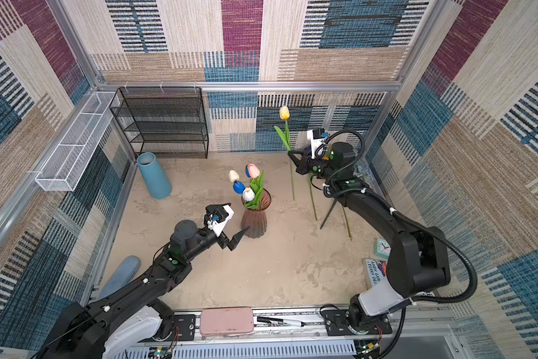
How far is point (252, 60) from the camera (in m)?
0.914
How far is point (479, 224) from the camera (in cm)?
67.1
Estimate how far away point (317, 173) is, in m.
0.758
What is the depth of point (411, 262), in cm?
45.6
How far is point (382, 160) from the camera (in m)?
1.127
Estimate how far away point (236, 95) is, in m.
1.035
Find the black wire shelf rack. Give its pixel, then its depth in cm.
(171, 122), 113.2 cm
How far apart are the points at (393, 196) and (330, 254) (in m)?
0.423
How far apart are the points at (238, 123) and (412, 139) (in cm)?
72.2
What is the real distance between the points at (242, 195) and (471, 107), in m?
0.703
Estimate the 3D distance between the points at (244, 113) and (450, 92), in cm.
73.5
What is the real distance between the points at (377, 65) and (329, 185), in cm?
60.5
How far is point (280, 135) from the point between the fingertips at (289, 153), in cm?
8.0
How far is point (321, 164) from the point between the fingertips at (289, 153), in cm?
14.2
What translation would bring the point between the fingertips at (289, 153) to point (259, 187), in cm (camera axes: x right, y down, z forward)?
-11.5, 12.0, -6.9
